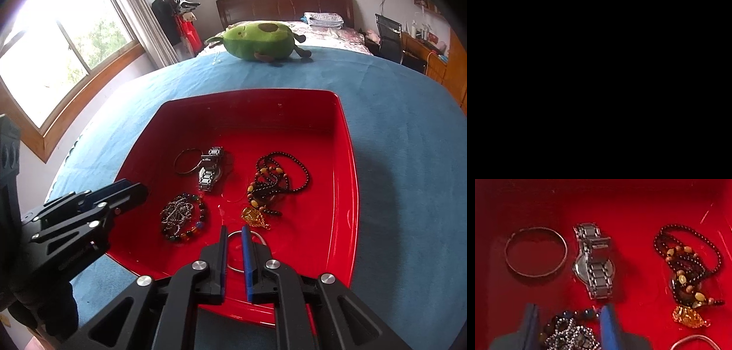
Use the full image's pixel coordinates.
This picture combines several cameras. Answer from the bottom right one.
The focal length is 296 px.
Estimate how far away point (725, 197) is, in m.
0.283
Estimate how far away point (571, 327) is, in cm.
19.2
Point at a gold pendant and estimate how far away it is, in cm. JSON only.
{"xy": [689, 317], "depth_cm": 20.9}
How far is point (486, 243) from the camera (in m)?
0.227
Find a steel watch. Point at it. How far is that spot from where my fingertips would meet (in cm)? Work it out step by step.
Where the fingertips would meet: pixel (569, 318), depth ≈ 13.1 cm
Steel watch: pixel (592, 260), depth ≈ 21.8 cm
Ahead = object depth - fingertip depth = 21.8 - 13.1 = 8.7 cm
Right of the fingertips ≈ 1.7 cm
Down from the fingertips ≈ -2.1 cm
Distance = √(ahead² + right² + down²) = √(8.7² + 1.7² + (-2.1)²) = 9.1 cm
